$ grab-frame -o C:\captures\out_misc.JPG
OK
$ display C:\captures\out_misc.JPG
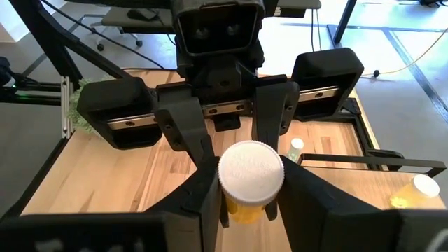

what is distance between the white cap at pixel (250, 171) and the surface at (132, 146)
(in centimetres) 11.7
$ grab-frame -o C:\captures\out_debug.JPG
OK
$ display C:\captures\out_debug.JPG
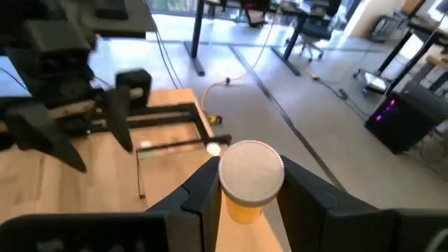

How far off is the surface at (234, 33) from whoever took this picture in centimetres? 360.9
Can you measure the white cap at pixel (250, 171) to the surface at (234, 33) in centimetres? 382.4
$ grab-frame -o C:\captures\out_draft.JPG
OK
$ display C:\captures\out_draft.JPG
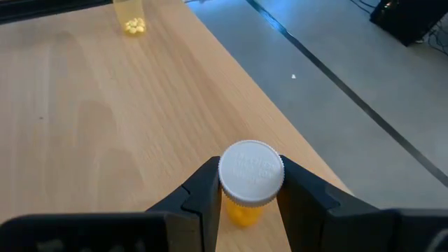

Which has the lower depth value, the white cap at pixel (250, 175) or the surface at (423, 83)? white cap at pixel (250, 175)
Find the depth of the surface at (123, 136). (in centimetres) 15.8
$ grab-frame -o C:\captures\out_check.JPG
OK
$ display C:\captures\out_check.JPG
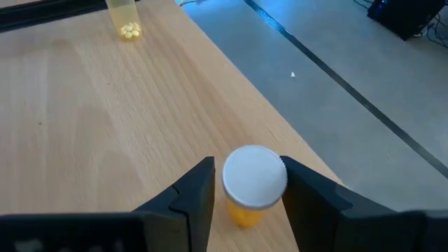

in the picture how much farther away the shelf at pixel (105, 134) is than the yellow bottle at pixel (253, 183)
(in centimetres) 7.4
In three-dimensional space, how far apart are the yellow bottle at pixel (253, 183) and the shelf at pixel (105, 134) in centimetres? 12.4
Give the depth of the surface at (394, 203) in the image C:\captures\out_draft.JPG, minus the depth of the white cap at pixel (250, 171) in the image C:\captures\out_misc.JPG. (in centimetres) 112.7
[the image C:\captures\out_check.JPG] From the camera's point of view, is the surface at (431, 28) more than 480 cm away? no
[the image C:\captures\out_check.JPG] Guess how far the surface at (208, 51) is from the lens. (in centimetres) 22.0
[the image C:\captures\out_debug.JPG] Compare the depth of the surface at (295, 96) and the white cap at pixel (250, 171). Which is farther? surface at (295, 96)
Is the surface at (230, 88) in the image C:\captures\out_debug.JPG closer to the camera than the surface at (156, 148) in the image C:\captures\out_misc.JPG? no
